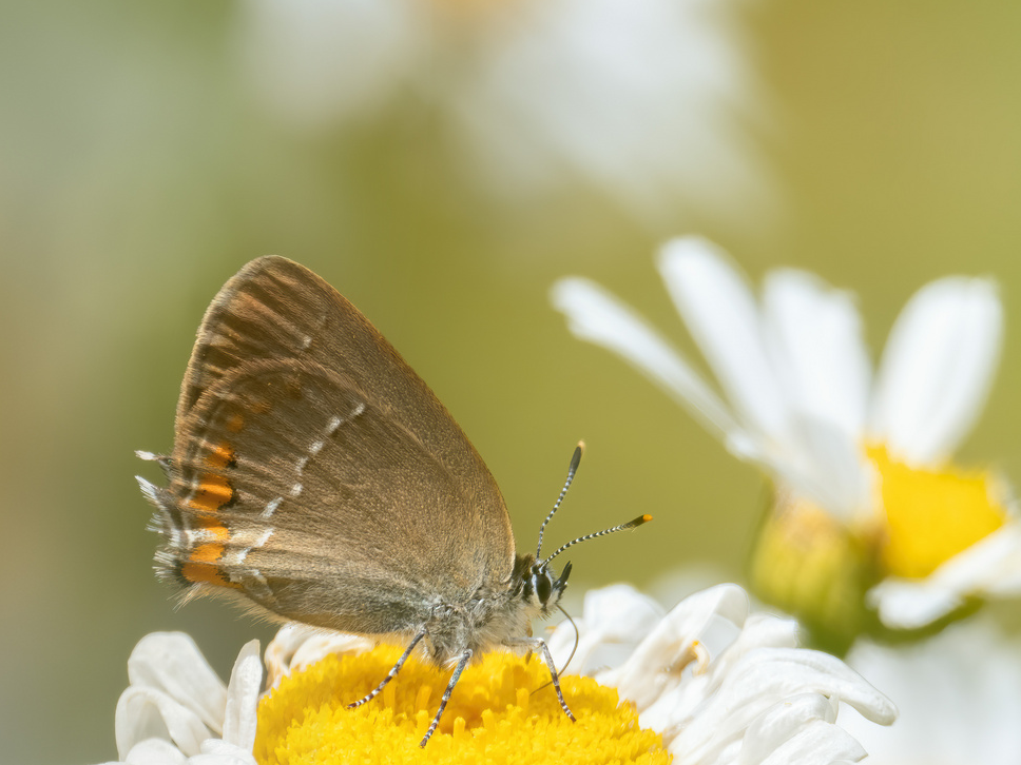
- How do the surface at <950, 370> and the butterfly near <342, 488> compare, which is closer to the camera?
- the butterfly near <342, 488>
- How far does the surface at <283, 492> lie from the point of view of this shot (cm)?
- 8.1 centimetres
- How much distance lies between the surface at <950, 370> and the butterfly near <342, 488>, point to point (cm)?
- 4.1 centimetres
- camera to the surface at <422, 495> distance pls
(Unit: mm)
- 83 millimetres
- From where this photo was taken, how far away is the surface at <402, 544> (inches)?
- 3.3 inches
